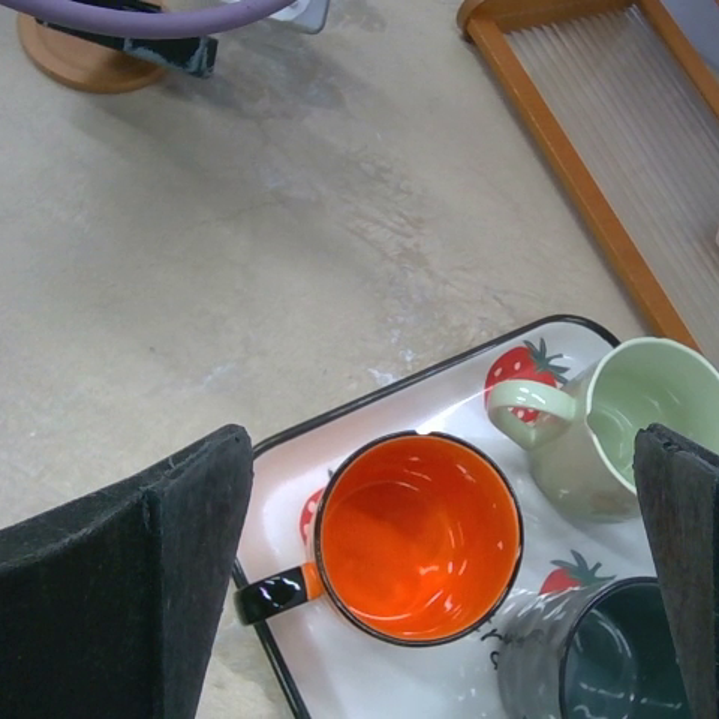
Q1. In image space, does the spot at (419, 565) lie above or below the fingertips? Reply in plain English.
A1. In the image, the spot at (419, 565) is below the fingertips.

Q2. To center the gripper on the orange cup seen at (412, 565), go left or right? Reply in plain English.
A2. Looks like left.

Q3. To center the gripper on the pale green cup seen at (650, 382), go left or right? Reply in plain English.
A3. Looks like right.

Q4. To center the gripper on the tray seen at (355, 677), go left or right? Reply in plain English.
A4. Looks like left.

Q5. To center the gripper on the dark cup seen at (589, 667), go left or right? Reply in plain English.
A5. Looks like right.

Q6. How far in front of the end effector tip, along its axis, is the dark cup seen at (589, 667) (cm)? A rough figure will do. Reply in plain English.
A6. Close to 1 centimeter.

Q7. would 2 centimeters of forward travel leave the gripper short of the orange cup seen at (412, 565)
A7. Yes.

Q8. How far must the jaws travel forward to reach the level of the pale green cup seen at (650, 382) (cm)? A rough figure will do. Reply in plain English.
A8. Close to 14 centimeters.

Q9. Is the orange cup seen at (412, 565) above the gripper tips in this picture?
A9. No.

